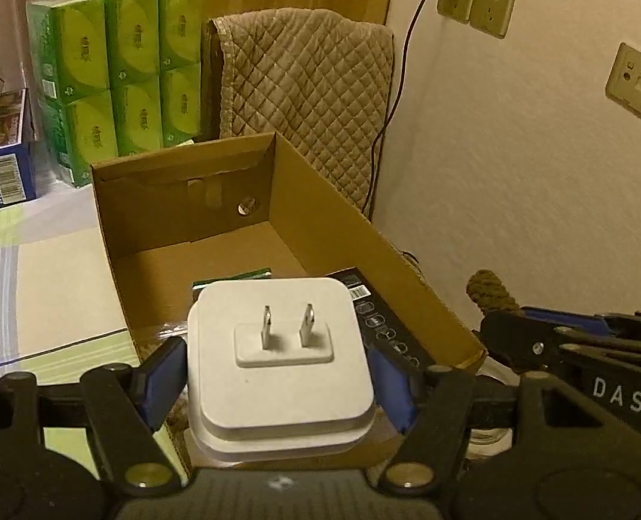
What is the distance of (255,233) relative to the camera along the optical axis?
1.789ft

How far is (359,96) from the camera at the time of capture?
89.0 centimetres

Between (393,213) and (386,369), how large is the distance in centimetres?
96.0

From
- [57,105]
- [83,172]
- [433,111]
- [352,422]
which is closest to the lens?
[352,422]

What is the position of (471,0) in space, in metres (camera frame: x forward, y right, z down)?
(0.685, 0.287, -0.467)

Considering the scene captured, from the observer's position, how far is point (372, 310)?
14.60 inches

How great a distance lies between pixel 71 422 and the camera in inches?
3.30

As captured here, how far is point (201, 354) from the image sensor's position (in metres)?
0.13

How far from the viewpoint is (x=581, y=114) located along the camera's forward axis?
59.6 centimetres

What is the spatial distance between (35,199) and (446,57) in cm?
76.1

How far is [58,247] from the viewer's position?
0.47m

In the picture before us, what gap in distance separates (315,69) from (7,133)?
22.10 inches

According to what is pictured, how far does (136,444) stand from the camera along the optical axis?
0.07 m

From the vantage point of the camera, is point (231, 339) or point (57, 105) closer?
point (231, 339)

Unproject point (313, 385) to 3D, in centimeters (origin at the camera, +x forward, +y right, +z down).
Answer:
(13.0, -0.2, 3.8)

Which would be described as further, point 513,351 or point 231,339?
point 513,351

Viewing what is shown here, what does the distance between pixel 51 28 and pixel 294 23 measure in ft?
1.48

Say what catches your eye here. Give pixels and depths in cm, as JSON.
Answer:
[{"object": "white plug adapter", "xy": [280, 363], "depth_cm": 13.3}]
